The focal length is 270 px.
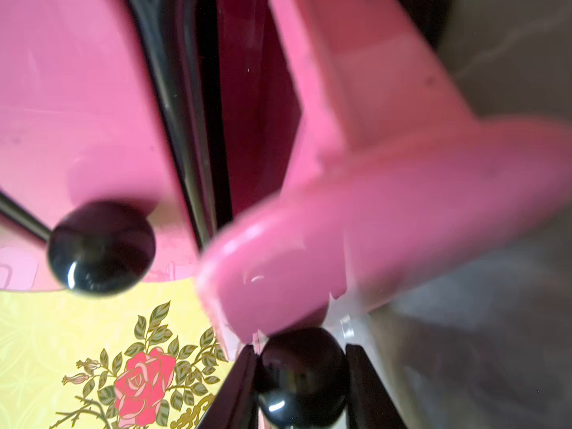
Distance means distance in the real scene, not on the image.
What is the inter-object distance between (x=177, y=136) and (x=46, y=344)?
74.1 centimetres

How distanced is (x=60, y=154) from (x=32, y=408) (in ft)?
2.408

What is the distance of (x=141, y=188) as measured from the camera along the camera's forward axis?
0.302ft

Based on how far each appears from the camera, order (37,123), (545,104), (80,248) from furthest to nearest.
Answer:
(80,248)
(37,123)
(545,104)

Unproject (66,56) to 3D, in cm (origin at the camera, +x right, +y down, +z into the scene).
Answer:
(-4.1, -2.8, 5.1)

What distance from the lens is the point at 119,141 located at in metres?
0.072

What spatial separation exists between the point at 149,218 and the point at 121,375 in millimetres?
634

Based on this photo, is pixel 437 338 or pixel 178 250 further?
pixel 178 250

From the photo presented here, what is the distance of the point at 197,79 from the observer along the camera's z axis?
0.212 feet

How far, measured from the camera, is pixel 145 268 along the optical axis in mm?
103

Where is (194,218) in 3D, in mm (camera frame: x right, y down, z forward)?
(-39, 1, 117)

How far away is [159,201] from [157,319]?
0.622 metres

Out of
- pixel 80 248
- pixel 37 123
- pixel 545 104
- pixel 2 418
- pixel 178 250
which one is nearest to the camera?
pixel 545 104

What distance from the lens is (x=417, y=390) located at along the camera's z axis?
0.259 feet

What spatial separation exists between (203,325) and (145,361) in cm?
13.0

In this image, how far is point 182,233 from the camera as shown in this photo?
0.411ft

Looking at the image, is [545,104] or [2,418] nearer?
[545,104]

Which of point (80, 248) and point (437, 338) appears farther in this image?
point (80, 248)

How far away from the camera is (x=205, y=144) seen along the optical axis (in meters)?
0.083

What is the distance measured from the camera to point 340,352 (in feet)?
0.281

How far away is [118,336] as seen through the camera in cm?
60.4

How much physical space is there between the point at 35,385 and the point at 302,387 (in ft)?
2.441

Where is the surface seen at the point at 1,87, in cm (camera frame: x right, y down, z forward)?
(-5.6, -2.4, 5.5)
